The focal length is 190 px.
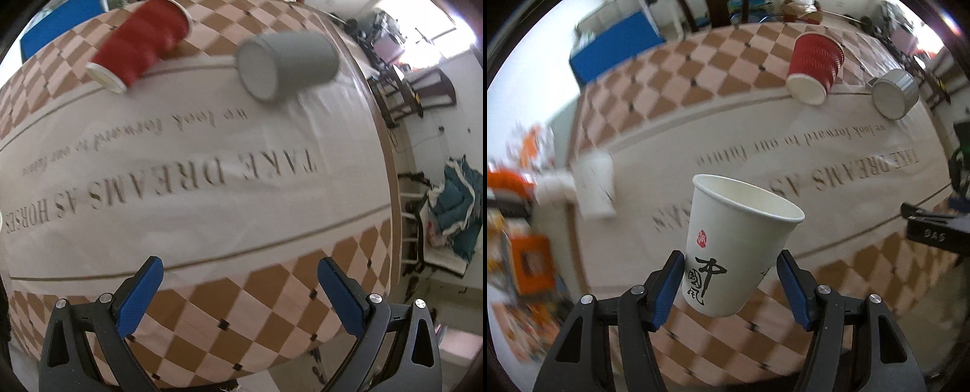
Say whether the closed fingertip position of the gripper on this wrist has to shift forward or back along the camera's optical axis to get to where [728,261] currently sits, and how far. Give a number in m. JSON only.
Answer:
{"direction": "back", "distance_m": 0.039}

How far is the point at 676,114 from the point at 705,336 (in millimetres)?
334

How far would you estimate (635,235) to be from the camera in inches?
9.48

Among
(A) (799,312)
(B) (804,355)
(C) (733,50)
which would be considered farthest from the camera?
(C) (733,50)

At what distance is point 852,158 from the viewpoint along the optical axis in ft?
0.740

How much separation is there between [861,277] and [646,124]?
40.6cm

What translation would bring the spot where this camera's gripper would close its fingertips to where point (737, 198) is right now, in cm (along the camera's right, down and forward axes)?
(0.6, -3.9, 1.1)

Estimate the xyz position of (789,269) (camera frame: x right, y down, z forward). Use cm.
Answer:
(3.2, 3.5, 9.2)

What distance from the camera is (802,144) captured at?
0.235 m

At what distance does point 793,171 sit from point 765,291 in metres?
0.160

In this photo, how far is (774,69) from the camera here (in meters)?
0.254

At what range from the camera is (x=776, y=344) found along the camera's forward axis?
0.669ft

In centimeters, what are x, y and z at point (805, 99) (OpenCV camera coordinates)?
(11.4, -15.9, 23.1)

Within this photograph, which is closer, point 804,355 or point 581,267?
point 804,355

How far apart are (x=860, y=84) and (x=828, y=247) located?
1.046 feet

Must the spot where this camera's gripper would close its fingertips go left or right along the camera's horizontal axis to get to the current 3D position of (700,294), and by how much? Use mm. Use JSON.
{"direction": "left", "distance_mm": 19}

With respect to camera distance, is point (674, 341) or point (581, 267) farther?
point (581, 267)

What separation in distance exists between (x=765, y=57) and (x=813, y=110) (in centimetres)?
14.7

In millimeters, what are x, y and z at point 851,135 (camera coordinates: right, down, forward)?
(191, -109, 230)

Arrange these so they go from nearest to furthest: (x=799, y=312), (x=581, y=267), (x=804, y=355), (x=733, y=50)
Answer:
1. (x=799, y=312)
2. (x=804, y=355)
3. (x=581, y=267)
4. (x=733, y=50)

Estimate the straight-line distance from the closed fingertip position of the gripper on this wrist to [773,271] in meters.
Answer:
0.117

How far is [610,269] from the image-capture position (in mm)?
239

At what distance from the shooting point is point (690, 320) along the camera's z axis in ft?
0.720

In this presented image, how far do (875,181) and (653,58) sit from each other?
1.598 feet

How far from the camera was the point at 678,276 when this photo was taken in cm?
9.9

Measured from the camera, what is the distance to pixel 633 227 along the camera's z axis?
0.242 meters
